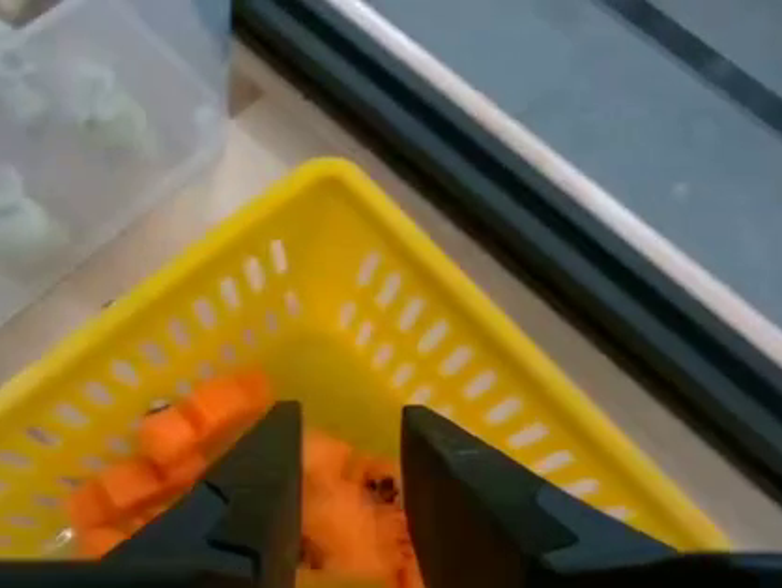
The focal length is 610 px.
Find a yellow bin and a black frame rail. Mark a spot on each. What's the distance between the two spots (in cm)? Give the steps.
Yellow bin: at (317, 293), depth ≈ 15.9 cm
Black frame rail: at (779, 431), depth ≈ 15.1 cm
Difference across the image ≈ 12.1 cm
Depth difference = 15.9 − 15.1 = 0.8 cm
Total distance = √(difference across the image² + depth difference²) = √(12.1² + 0.8²) = 12.1 cm
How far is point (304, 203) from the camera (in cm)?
12.7
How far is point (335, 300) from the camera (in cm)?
15.7
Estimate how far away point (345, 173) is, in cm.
12.4
